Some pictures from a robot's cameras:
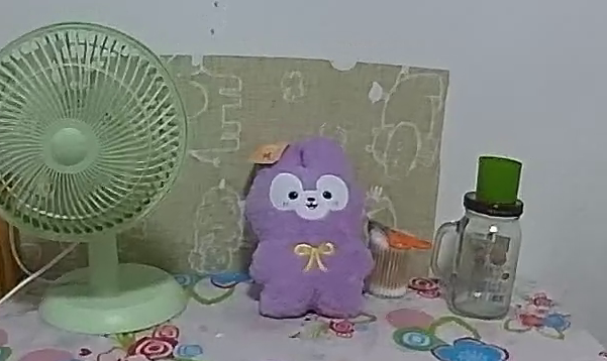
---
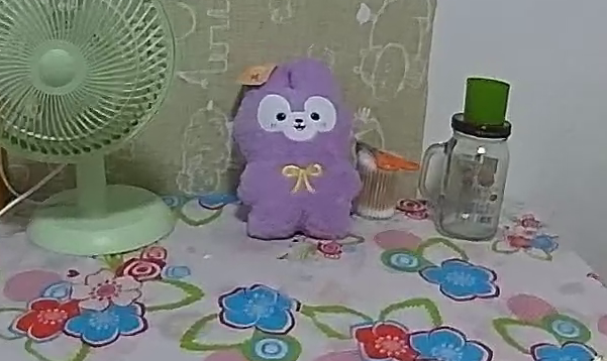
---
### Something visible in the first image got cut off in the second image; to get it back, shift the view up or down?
up

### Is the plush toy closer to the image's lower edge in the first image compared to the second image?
yes

